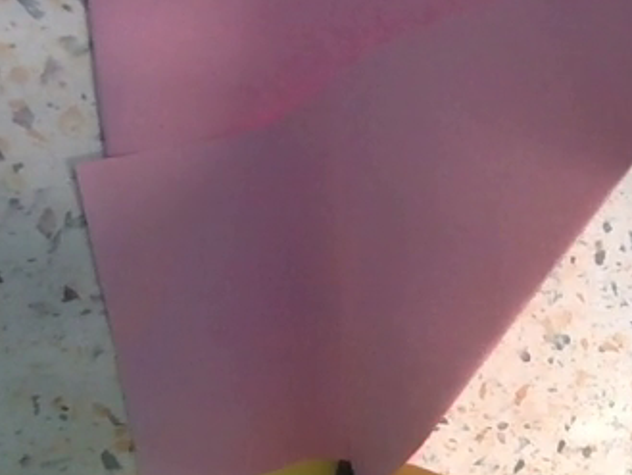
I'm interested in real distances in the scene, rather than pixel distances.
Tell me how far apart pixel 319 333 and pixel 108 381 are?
0.033 meters

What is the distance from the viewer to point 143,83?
106mm

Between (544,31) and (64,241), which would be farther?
(544,31)

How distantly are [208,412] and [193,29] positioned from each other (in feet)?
0.183

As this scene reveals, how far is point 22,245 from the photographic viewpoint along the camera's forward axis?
99 millimetres

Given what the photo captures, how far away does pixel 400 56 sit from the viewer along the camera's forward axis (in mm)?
127

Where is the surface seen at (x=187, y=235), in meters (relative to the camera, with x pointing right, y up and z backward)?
(-0.018, 0.000, -0.108)

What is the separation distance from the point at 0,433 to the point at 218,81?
57 mm

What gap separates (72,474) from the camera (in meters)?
0.100

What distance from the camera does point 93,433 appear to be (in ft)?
0.333

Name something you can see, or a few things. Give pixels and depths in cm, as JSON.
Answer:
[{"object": "sheet", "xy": [402, 49], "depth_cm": 12.7}]

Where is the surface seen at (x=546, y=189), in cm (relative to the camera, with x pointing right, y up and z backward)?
(3.9, 0.8, -12.3)

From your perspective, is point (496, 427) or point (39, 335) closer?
point (39, 335)

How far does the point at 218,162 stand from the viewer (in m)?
0.112

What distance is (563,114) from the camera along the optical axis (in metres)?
0.124

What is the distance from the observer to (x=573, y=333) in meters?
0.137

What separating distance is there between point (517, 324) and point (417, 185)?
0.105 feet
